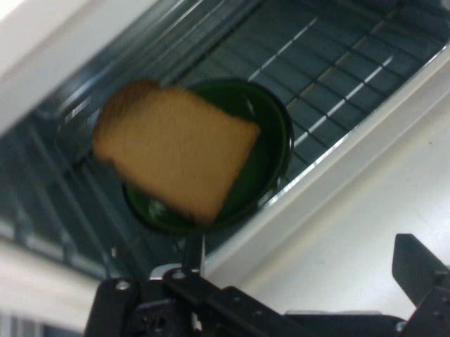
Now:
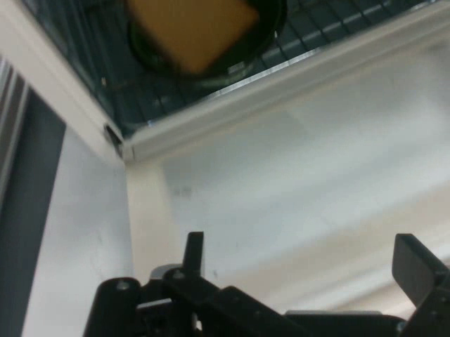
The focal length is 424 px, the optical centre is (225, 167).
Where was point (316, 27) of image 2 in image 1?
[321, 113]
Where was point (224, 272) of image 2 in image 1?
out of view
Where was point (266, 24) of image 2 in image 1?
[272, 138]
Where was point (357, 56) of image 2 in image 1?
[383, 135]
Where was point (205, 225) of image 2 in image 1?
out of view
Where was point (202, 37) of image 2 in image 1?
[207, 176]
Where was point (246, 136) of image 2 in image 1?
[290, 261]
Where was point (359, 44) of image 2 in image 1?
[381, 122]
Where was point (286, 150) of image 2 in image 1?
[343, 267]
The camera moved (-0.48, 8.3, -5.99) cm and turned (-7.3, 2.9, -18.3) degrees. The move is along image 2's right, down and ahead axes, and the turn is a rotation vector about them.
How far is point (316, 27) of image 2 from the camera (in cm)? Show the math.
Same point in image 1: (321, 113)
Lens distortion: small
Corrected for the turn = (321, 113) rotated by (7.3, -2.9, 18.3) degrees = (321, 89)
Parallax in y = 89 - 27 = 62 px
Pixels from centre = 89 - 167 = -78 px
Depth = (focal length · move down - pixels from centre · move ahead) / parallax = (424 · 8.3 - (-78) · (-5.99)) / 62 = (3519.2 - 467.22) / 62 = 3051.98 / 62 = 49.2 cm
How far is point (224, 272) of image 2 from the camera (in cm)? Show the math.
Same point in image 1: out of view, so can't triangulate
Estimated depth ≈ 40.2 cm
